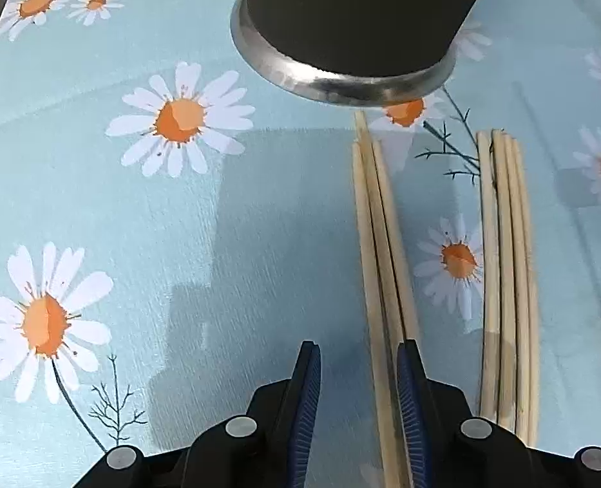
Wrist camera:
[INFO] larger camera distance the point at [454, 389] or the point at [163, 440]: The point at [163, 440].
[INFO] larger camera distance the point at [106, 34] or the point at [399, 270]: The point at [106, 34].
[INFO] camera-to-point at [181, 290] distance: 13.6 centimetres.
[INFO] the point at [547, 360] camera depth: 13.8 centimetres.
